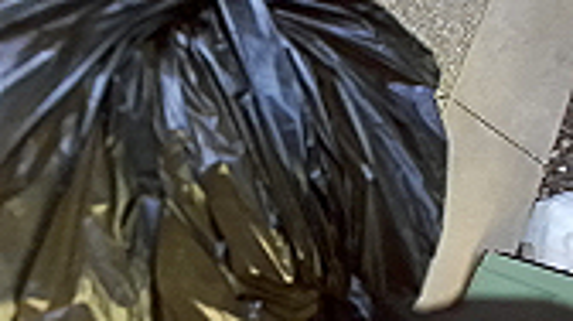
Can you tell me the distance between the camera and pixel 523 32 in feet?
3.98

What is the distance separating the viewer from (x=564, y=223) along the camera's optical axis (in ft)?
4.08

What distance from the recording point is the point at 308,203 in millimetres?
134

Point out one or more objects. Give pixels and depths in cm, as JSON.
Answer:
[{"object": "trash bag", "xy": [254, 172], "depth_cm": 13.0}]

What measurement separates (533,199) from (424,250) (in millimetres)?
1429

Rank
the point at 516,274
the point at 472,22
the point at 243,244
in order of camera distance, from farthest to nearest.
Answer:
1. the point at 472,22
2. the point at 516,274
3. the point at 243,244

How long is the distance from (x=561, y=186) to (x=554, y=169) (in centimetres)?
8.0

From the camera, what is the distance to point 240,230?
0.417 feet

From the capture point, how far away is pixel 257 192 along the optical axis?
0.421ft

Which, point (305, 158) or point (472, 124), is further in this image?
point (472, 124)

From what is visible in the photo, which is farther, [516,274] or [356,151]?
[516,274]

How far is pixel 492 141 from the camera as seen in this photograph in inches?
45.55

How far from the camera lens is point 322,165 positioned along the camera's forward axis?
140 mm

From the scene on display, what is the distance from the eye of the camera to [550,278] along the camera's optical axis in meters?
0.88

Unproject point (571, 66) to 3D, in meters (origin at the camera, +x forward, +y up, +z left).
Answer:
(1.320, 0.402, -1.218)

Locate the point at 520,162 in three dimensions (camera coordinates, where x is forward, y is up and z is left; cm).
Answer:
(120.8, -0.6, -91.3)

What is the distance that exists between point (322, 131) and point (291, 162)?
0.071 feet

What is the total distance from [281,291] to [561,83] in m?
1.68
